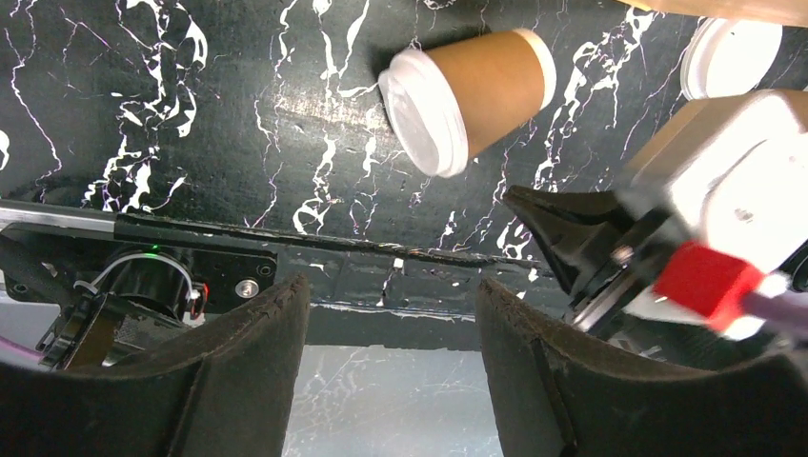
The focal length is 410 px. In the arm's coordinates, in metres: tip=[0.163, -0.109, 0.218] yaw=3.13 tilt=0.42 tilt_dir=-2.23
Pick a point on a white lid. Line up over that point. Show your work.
White lid: at (733, 48)
Spot straight below the gripper: (323, 122)
Gap right in the picture ~ 0.356 m
Gap up in the picture ~ 0.047 m
Picture right, in the arm's axes = (cos(yaw), sin(yaw)) = (cos(3.13), sin(3.13)) = (-1.000, 0.012)
Picture up, in the arm's axes = (-sin(yaw), cos(yaw)) = (-0.012, -1.000)
Move = gap right * picture right + gap up * picture up = 0.356 * (-1.000, 0.012) + 0.047 * (-0.012, -1.000) = (-0.357, -0.043) m
New position = tip + move = (0.163, -0.109) + (-0.357, -0.043) = (-0.194, -0.152) m
Distance to move = sqrt((-0.357)**2 + (-0.043)**2) = 0.360 m
Lined up before moving (within 0.02 m)? 0.360 >= 0.02, so no
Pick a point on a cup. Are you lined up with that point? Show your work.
Cup: at (467, 89)
Spot straight below the gripper: (323, 122)
Gap right in the picture ~ 0.081 m
Gap up in the picture ~ 0.037 m
Picture right, in the arm's axes = (cos(yaw), sin(yaw)) = (cos(3.13), sin(3.13)) = (-1.000, 0.012)
Picture up, in the arm's axes = (-sin(yaw), cos(yaw)) = (-0.012, -1.000)
Move = gap right * picture right + gap up * picture up = 0.081 * (-1.000, 0.012) + 0.037 * (-0.012, -1.000) = (-0.081, -0.036) m
New position = tip + move = (0.163, -0.109) + (-0.081, -0.036) = (0.082, -0.145) m
Distance to move = sqrt((-0.081)**2 + (-0.036)**2) = 0.089 m
Lined up (within 0.02 m)? 0.089 >= 0.02, so no
